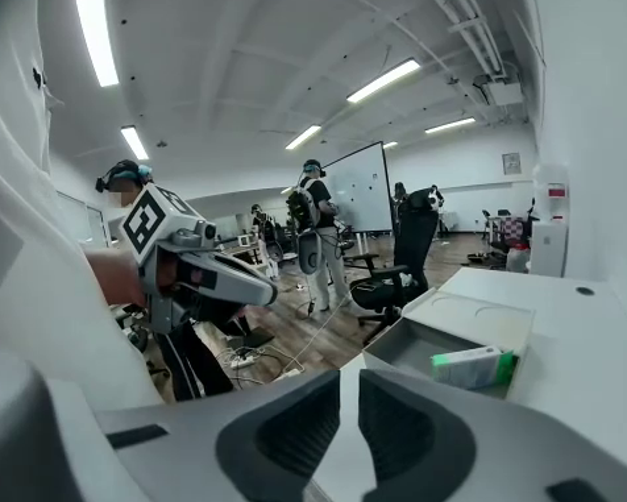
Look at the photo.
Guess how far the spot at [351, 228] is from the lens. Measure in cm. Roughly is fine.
Depth: 235 cm.

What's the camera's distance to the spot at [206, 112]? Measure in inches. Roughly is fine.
I'd say 138 in.

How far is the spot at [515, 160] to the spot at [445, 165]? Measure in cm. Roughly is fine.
Around 189 cm.

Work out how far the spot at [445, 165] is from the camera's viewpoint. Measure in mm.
Roughly 4674 mm.

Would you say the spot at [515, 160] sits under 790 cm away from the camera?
yes

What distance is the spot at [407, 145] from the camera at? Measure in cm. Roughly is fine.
Somewhere near 538 cm.

